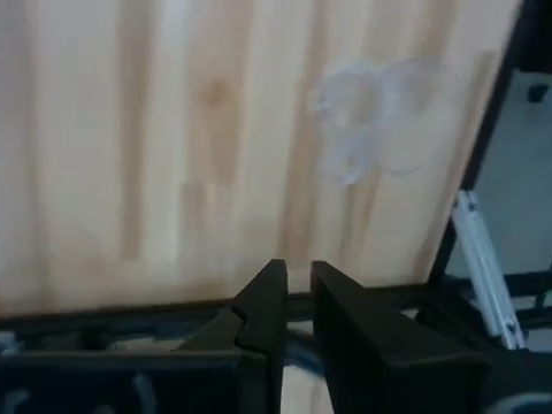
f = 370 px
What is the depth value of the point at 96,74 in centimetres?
I'd estimate 23.4 centimetres.

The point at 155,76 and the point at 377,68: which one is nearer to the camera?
The point at 155,76, by the look of it.

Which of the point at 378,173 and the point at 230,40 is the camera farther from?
The point at 378,173.

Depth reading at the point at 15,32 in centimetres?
The point at 15,32 sits about 21.2 centimetres away.

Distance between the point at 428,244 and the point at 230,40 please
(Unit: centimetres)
28.2 centimetres or so.

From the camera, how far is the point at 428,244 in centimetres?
I'd say 39.4 centimetres.

